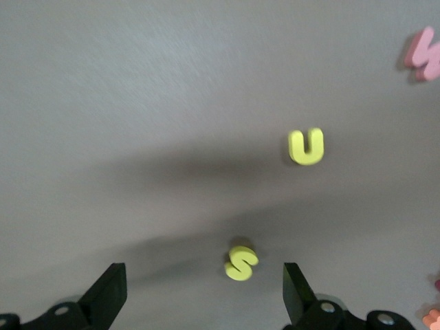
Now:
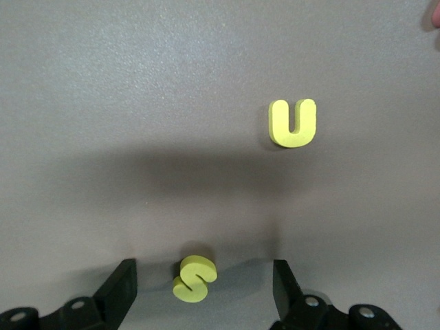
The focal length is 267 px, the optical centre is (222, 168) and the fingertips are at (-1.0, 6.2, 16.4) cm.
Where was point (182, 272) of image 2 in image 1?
[232, 258]
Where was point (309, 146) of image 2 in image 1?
[320, 163]
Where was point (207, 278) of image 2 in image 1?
[251, 262]
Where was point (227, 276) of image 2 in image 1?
[265, 260]
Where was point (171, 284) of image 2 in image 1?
[223, 267]
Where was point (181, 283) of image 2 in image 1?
[232, 266]
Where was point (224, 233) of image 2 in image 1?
[259, 227]
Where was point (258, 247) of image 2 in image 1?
[286, 238]
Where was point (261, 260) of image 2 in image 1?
[289, 248]
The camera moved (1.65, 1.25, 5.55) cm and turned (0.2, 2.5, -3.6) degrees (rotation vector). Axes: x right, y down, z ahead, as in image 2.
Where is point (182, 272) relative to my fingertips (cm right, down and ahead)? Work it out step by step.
In image 1: (232, 258)
Lens distortion: small
With the camera's turn undone = (232, 258) rotated by (-0.2, -2.5, 3.6) degrees = (215, 259)
Disparity in x = 215 - 182 = 33 px
Pixels from centre = 215 - 222 = -7 px
Depth = (focal length * move right - pixels from centre * move ahead) / disparity = (267 * 1.65 - (-7) * 5.55) / 33 = (440.55 - (-38.85)) / 33 = 479.4 / 33 = 14.5 cm
Right of the camera = (x - centre x) * depth / focal length = (182 - 222) * 14.5 / 267 = -2.2 cm
Down from the camera = (y - centre y) * depth / focal length = (272 - 168) * 14.5 / 267 = 5.6 cm
Offset = (right, down, depth) - fingertips = (-2.2, 5.6, 14.5) - (-1.0, 6.2, 16.4) = (-1.2, -0.6, -1.9) cm
Between the fingers? yes
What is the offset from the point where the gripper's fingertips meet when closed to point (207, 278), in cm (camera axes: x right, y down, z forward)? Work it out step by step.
In image 1: (251, 262)
Lens distortion: small
With the camera's turn undone = (251, 262) rotated by (-0.2, -2.5, 3.6) degrees = (233, 264)
Disparity in x = 233 - 207 = 26 px
Pixels from centre = 233 - 222 = 11 px
Depth = (focal length * move right - pixels from centre * move ahead) / disparity = (267 * 1.65 - 11 * 5.55) / 26 = (440.55 - 61.05) / 26 = 379.5 / 26 = 14.6 cm
Right of the camera = (x - centre x) * depth / focal length = (207 - 222) * 14.6 / 267 = -0.8 cm
Down from the camera = (y - centre y) * depth / focal length = (278 - 168) * 14.6 / 267 = 6.0 cm
Offset = (right, down, depth) - fingertips = (-0.8, 6.0, 14.6) - (-1.0, 6.2, 16.4) = (0.2, -0.2, -1.8) cm
Between the fingers? yes
